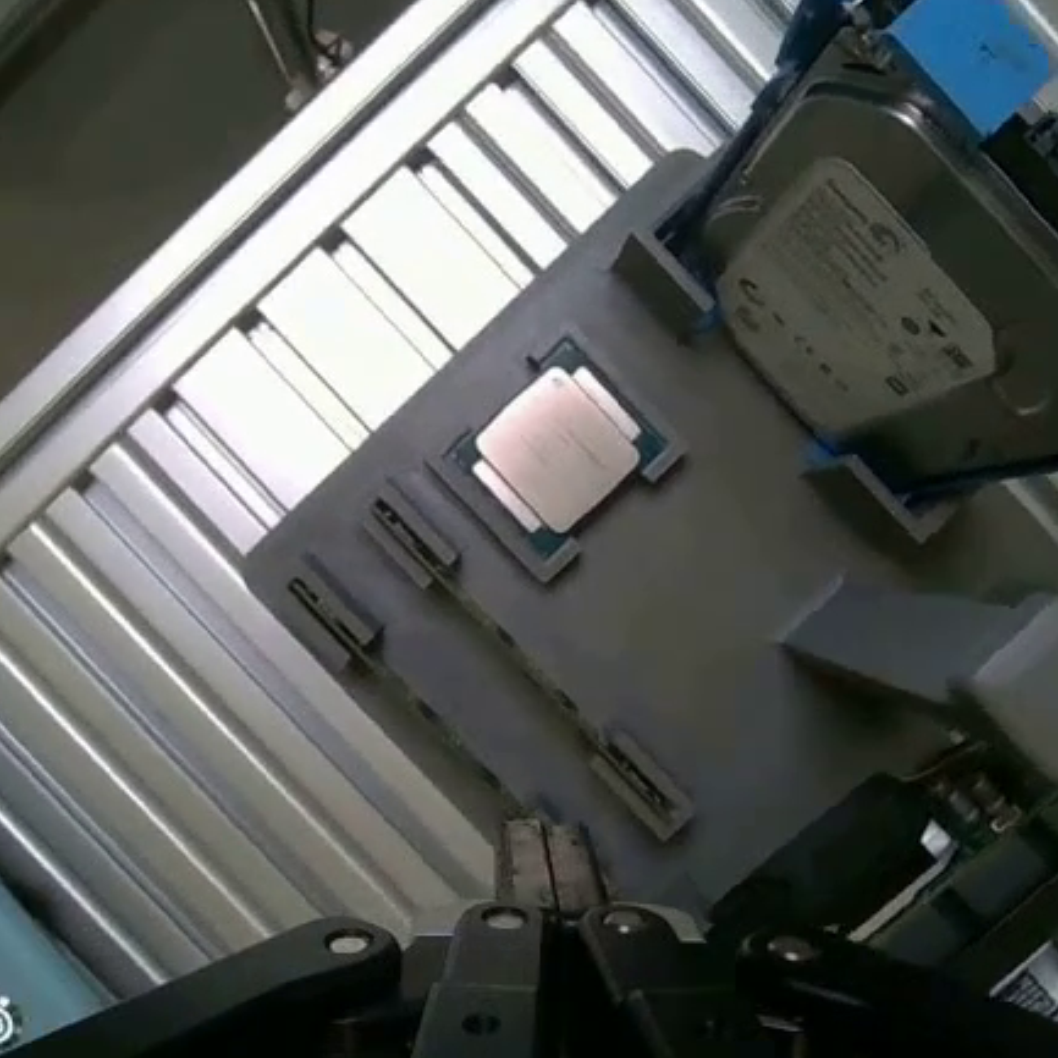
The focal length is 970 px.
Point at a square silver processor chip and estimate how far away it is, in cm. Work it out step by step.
Position in the image: (558, 450)
Edges: (503, 506), (612, 397)
Size in pixels = sqrt((612 - 503)^2 + (506 - 397)^2) = 154 px
Actual size ≈ 4.9 cm
Distance = focal length * actual size / size in pixels = 970 * 4.9 / 154 = 30.9 cm
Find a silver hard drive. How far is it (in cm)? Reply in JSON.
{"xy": [853, 279], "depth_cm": 22.6}
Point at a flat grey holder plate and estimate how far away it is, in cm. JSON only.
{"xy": [707, 646], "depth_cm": 32.2}
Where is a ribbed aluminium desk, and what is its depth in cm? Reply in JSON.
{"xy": [291, 355], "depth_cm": 33.3}
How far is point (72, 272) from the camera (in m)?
1.183
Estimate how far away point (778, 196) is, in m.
0.225
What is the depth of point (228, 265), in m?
0.333
